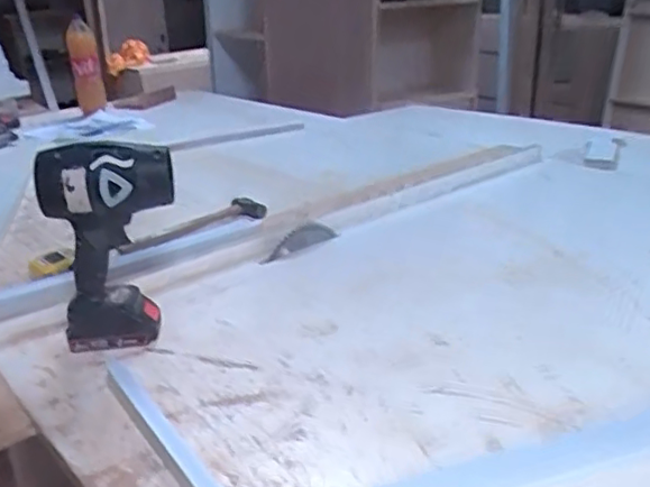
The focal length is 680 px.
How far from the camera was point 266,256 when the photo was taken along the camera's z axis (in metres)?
1.092

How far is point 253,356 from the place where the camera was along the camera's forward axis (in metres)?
0.829

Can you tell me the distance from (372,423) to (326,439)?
0.053m

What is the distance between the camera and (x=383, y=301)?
96.8cm

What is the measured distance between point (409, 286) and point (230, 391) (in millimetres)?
368

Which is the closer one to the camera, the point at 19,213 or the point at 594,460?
the point at 594,460

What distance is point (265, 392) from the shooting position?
2.450 ft

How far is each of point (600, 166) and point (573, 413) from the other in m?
0.959

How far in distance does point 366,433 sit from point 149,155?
15.56 inches

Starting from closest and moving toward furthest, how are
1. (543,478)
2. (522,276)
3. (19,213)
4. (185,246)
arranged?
(543,478) → (522,276) → (185,246) → (19,213)

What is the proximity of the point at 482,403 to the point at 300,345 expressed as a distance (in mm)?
239

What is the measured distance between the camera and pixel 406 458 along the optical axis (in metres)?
0.634

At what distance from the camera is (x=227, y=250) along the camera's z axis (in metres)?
1.114

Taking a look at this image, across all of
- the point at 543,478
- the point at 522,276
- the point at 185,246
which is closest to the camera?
the point at 543,478

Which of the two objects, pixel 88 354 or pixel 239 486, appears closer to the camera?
pixel 239 486

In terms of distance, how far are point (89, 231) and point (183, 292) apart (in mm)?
222

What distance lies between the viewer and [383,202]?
49.93 inches

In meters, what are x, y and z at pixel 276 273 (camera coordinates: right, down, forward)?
(-0.076, 0.047, 1.071)

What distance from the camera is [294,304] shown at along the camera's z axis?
3.158ft

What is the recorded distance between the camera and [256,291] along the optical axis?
3.298 ft

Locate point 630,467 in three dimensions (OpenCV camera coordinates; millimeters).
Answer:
(267, 196, 603)

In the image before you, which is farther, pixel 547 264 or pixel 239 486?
pixel 547 264

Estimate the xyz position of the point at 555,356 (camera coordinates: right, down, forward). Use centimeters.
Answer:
(26.3, 12.9, 78.7)
